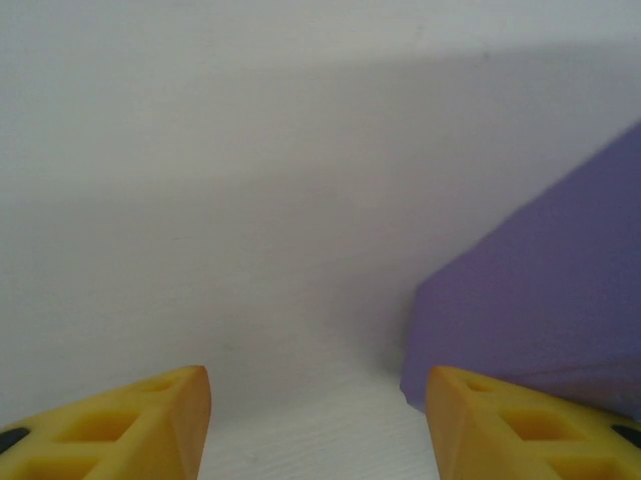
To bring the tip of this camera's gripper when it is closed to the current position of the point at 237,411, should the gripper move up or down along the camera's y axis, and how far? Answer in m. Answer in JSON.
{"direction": "down", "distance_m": 0.023}

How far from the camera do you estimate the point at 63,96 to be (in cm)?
14.2

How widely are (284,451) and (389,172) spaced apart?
0.114 metres

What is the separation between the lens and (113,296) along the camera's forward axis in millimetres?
130

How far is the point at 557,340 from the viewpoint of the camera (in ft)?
0.250

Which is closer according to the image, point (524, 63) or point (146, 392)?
point (146, 392)

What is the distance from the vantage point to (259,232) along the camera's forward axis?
0.148m

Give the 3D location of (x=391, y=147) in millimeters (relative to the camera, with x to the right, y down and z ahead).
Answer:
(32, -40, 171)

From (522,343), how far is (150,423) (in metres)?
0.076

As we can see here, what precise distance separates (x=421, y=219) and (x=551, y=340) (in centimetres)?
9.3

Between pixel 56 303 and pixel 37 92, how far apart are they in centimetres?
7.7

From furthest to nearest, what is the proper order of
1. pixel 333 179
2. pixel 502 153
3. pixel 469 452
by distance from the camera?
1. pixel 502 153
2. pixel 333 179
3. pixel 469 452

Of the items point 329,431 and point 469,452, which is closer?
point 469,452

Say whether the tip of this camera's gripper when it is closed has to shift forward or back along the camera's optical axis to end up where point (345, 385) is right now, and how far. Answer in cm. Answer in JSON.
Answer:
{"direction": "forward", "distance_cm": 4.9}

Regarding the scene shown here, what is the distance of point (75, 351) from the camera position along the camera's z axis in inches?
4.88

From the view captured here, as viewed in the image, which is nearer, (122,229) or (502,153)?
(122,229)

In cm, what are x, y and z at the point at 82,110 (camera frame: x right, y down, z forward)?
(-8.6, -4.8, 14.3)

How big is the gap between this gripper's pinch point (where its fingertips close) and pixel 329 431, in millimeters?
55

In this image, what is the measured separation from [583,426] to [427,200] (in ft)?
0.379

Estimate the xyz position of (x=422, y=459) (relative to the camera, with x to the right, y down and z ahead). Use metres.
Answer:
(0.038, 0.080, 0.142)

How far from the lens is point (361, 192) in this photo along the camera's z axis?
0.162 m

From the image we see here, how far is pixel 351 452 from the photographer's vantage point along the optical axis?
137mm

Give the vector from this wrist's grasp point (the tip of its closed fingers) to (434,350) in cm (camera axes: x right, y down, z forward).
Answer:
(3.5, 0.1, 3.2)

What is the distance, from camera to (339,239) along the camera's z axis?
15.5cm

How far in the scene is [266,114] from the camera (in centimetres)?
16.0

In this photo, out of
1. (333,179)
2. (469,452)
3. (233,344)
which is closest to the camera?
(469,452)

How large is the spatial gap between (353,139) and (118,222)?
9.7cm
